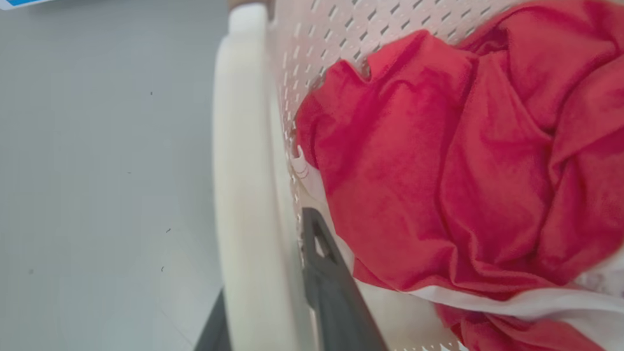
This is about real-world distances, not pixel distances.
Distance from the spot at pixel (x=66, y=188) to the spot at pixel (x=529, y=64)? -> 29.0 centimeters
Which is the more faraway one, the spot at pixel (x=66, y=188) or the spot at pixel (x=581, y=257)? -> the spot at pixel (x=66, y=188)
What's the range from the camera to the spot at pixel (x=325, y=143)? -> 17.0 centimeters
Say the depth of the spot at pixel (x=499, y=20). -> 17.1 centimeters
the depth at the spot at pixel (x=529, y=64)? -> 16.3 centimeters
How much farther away does the spot at pixel (x=475, y=61) sit than the spot at pixel (x=510, y=289)? -> 2.2 centimeters
What's the length of the vector from the spot at pixel (x=510, y=289) to the spot at pixel (x=581, y=257)? -> 3.5 centimeters
